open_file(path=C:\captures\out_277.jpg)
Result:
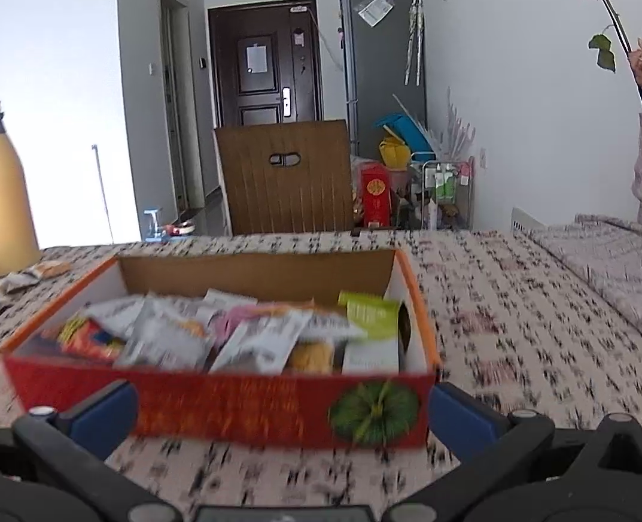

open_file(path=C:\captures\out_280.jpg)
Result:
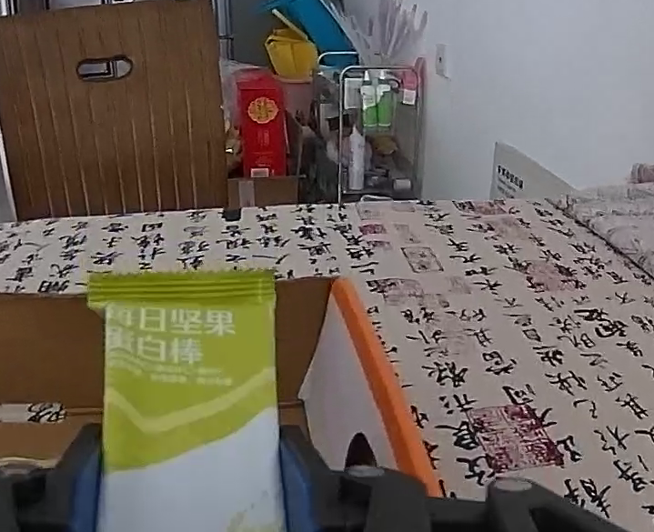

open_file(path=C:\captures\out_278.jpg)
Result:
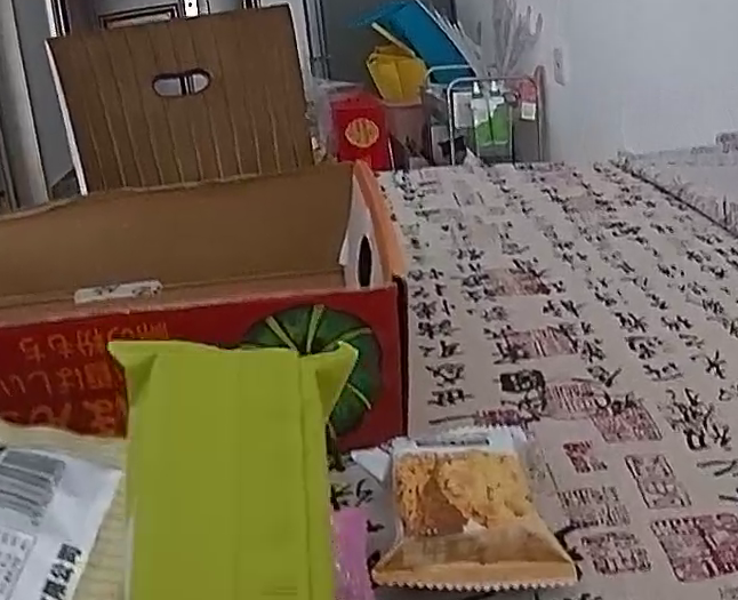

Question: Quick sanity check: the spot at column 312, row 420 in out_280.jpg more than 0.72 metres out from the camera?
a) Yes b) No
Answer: b) No

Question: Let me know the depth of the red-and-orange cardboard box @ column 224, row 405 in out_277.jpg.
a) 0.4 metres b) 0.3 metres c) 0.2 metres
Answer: b) 0.3 metres

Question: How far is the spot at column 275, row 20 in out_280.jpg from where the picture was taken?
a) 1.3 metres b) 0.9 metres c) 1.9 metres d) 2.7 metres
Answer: d) 2.7 metres

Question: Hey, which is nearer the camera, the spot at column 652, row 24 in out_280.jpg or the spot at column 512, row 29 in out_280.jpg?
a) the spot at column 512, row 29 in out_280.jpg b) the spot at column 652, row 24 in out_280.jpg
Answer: b) the spot at column 652, row 24 in out_280.jpg

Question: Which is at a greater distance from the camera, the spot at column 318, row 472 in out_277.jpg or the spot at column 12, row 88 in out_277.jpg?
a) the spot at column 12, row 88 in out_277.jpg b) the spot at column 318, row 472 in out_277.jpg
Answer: a) the spot at column 12, row 88 in out_277.jpg

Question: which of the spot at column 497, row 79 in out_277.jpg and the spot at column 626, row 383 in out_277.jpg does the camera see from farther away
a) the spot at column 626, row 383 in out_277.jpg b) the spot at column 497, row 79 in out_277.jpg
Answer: b) the spot at column 497, row 79 in out_277.jpg

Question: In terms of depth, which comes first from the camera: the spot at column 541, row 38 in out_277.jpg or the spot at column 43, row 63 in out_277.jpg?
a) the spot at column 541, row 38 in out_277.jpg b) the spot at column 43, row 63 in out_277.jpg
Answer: a) the spot at column 541, row 38 in out_277.jpg

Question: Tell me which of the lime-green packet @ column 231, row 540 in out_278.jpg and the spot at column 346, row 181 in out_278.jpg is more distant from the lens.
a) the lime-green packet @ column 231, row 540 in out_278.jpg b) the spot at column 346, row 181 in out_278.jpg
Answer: b) the spot at column 346, row 181 in out_278.jpg

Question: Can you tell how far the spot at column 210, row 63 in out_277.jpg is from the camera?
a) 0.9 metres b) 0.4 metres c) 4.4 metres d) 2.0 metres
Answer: c) 4.4 metres

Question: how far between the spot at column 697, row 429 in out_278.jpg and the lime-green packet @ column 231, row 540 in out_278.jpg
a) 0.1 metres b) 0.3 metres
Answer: b) 0.3 metres

